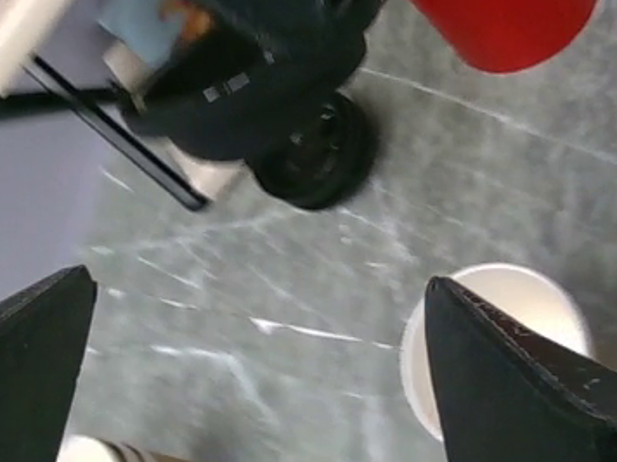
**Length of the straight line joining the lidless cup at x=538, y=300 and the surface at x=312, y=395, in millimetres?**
That's roughly 203mm.

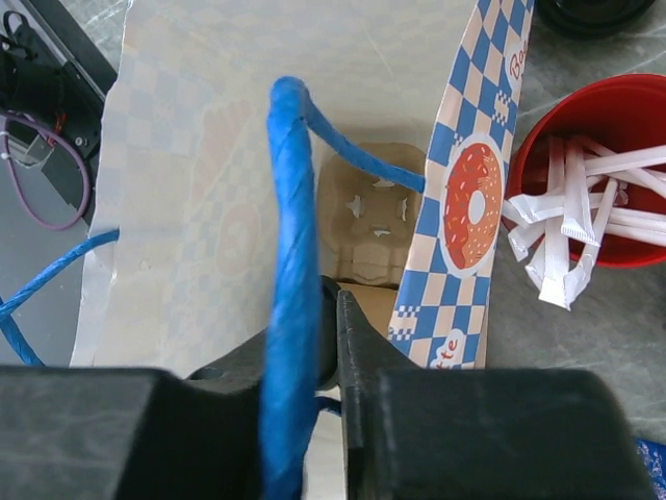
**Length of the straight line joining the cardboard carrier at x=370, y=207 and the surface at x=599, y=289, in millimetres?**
That's roughly 216mm.

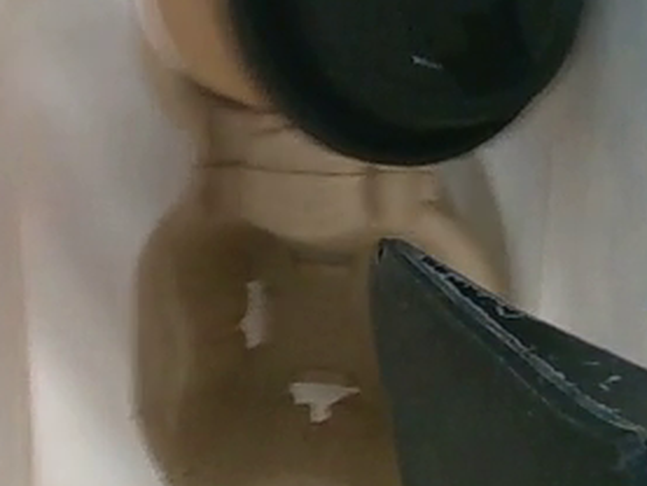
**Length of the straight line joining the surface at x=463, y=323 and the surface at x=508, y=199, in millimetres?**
That's roughly 192mm.

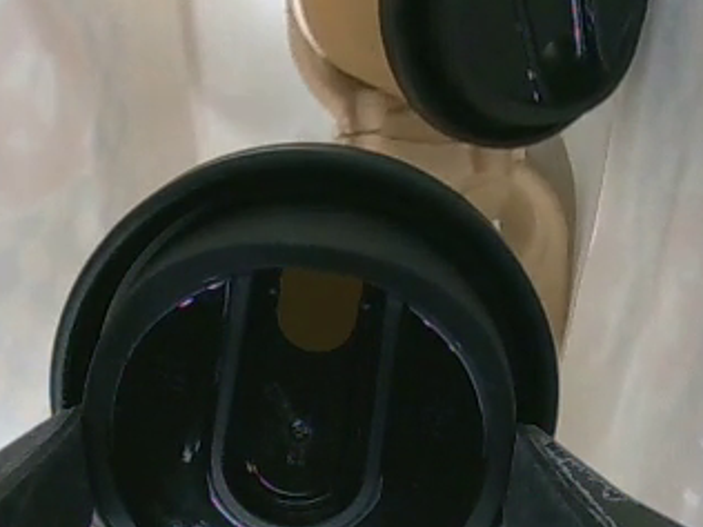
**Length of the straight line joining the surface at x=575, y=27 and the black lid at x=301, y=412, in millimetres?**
That's roughly 155mm.

